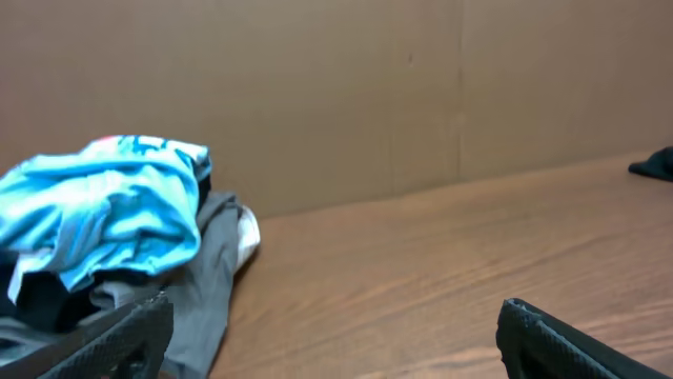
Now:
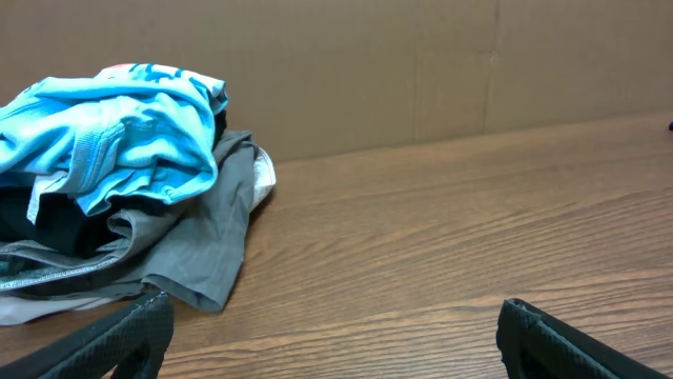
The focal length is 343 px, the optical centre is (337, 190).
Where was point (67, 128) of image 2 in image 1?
[55, 207]
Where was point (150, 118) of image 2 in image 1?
[136, 193]
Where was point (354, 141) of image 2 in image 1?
[337, 195]
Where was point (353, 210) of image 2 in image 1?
[336, 265]
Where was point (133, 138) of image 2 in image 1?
[118, 213]
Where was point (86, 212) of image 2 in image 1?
[69, 288]
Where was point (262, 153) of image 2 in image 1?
[246, 211]
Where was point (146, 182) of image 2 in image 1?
[130, 254]
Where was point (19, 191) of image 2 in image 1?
[1, 268]
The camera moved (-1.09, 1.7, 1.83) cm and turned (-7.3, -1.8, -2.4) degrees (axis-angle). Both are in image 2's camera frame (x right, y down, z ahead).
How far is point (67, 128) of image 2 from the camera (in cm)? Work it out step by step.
Same point in image 1: (55, 207)
Lens distortion: small
With the camera's turn undone = (55, 207) rotated by (7.3, 1.8, 2.4) degrees = (72, 152)
Parallax in y = 152 − 128 = 24 px
Pixels from centre = 152 − 190 = -38 px
Depth = (focal length × move down − pixels from centre × move ahead) / parallax = (343 × 1.7 − (-38) × 1.83) / 24 = (583.1 − (-69.54)) / 24 = 652.64 / 24 = 27.2 cm
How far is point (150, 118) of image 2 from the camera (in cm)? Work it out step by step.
Same point in image 1: (136, 193)
Lens distortion: small
With the camera's turn undone = (136, 193) rotated by (7.3, 1.8, 2.4) degrees = (150, 141)
Parallax in y = 141 − 118 = 23 px
Pixels from centre = 141 − 190 = -49 px
Depth = (focal length × move down − pixels from centre × move ahead) / parallax = (343 × 1.7 − (-49) × 1.83) / 23 = (583.1 − (-89.67)) / 23 = 672.77 / 23 = 29.3 cm
